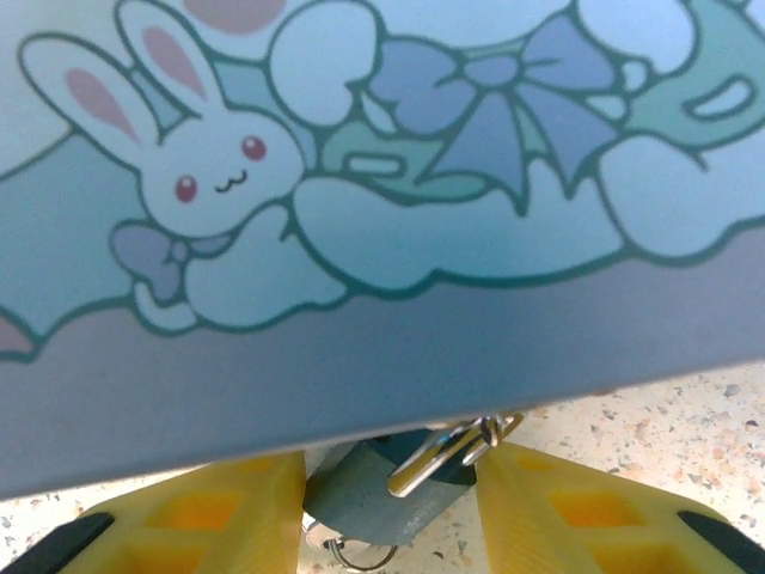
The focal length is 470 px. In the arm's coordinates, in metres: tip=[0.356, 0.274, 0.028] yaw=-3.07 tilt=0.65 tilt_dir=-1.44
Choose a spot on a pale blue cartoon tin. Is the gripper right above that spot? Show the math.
Pale blue cartoon tin: at (383, 239)
Going straight down, the gripper lands at: (391, 465)
Error right in the picture: about 0.002 m
Error up in the picture: about 0.028 m
Picture right, in the arm's axes = (cos(yaw), sin(yaw)) = (cos(-3.07), sin(-3.07)) = (-0.997, -0.072)
Picture up, in the arm's axes = (-sin(yaw), cos(yaw)) = (0.072, -0.997)
Move = error right * picture right + error up * picture up = 0.002 * (-0.997, -0.072) + 0.028 * (0.072, -0.997) = (0.000, -0.028) m
Goal = tip + move = (0.356, 0.274) + (0.000, -0.028) = (0.356, 0.246) m
Length of the move = sqrt(0.000^2 + (-0.028)^2) = 0.028 m
Lined up (within 0.02 m)? 0.028 >= 0.02, so no
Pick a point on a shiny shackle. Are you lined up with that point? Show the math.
Shiny shackle: at (436, 460)
Going straight down, the gripper lands at: (391, 465)
Error right in the picture: about 0.008 m
Error up in the picture: about 0.004 m
Picture right, in the arm's axes = (cos(yaw), sin(yaw)) = (cos(-3.07), sin(-3.07)) = (-0.997, -0.072)
Picture up, in the arm's axes = (-sin(yaw), cos(yaw)) = (0.072, -0.997)
Move = error right * picture right + error up * picture up = 0.008 * (-0.997, -0.072) + 0.004 * (0.072, -0.997) = (-0.008, -0.005) m
Goal = tip + move = (0.356, 0.274) + (-0.008, -0.005) = (0.348, 0.269) m
Length of the move = sqrt((-0.008)^2 + (-0.005)^2) = 0.009 m
Lined up (within 0.02 m)? 0.009 < 0.02, so yes
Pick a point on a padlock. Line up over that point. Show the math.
Padlock: at (359, 508)
Going straight down, the gripper lands at: (391, 465)
Error right in the picture: about -0.005 m
Error up in the picture: about -0.006 m
Picture right, in the arm's axes = (cos(yaw), sin(yaw)) = (cos(-3.07), sin(-3.07)) = (-0.997, -0.072)
Picture up, in the arm's axes = (-sin(yaw), cos(yaw)) = (0.072, -0.997)
Move = error right * picture right + error up * picture up = -0.005 * (-0.997, -0.072) + (-0.006) * (0.072, -0.997) = (0.005, 0.006) m
Goal = tip + move = (0.356, 0.274) + (0.005, 0.006) = (0.361, 0.280) m
Length of the move = sqrt(0.005^2 + 0.006^2) = 0.008 m
Already lined up (within 0.02 m)? 0.008 < 0.02, so yes
